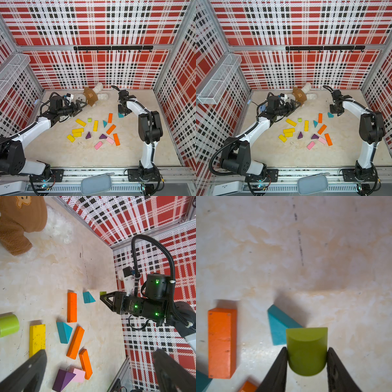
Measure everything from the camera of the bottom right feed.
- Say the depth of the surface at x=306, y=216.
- about 5.6in
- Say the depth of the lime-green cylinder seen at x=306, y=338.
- about 3.4in
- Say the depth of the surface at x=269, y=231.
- about 5.8in
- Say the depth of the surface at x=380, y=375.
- about 6.6in
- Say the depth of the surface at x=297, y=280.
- about 6.0in
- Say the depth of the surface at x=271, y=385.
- about 2.5in
